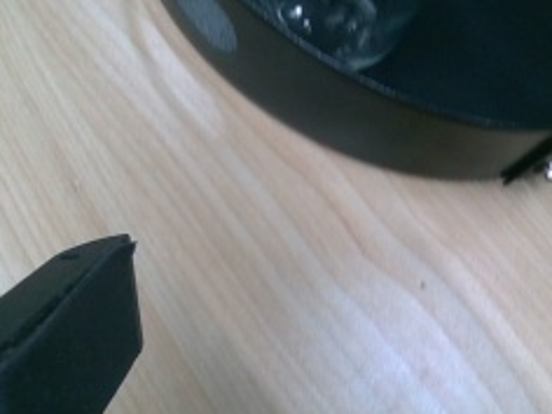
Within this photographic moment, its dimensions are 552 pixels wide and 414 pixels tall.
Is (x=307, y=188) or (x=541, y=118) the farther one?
(x=541, y=118)

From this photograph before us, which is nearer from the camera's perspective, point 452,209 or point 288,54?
point 288,54

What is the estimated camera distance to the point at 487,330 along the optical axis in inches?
6.91

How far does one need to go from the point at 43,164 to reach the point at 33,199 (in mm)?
12

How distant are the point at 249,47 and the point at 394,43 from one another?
0.07m

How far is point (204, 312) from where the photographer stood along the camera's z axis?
157 millimetres

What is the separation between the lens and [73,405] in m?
0.07

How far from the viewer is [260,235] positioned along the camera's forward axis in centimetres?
17.1

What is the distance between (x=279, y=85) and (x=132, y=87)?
0.05 m

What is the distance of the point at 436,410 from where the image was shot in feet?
0.53

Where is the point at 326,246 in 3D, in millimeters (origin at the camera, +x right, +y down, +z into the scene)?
(18, 14, 174)

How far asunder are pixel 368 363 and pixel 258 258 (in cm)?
4.9

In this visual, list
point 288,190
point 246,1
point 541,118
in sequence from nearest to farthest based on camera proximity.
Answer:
point 246,1, point 288,190, point 541,118

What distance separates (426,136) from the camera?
16.9 cm

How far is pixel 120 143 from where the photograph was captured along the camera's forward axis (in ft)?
0.56

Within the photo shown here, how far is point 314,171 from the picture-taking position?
0.18 meters

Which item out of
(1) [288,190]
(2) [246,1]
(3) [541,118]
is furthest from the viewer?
(3) [541,118]

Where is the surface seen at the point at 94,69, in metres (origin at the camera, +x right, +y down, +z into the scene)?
(-0.061, -0.047, 0.181)

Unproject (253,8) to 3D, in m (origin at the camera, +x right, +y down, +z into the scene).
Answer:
(-0.006, -0.060, 0.157)

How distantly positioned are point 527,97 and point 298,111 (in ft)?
0.39

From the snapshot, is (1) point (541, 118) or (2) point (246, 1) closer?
(2) point (246, 1)

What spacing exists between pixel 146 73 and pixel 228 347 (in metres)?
0.10

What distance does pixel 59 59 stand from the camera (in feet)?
0.59
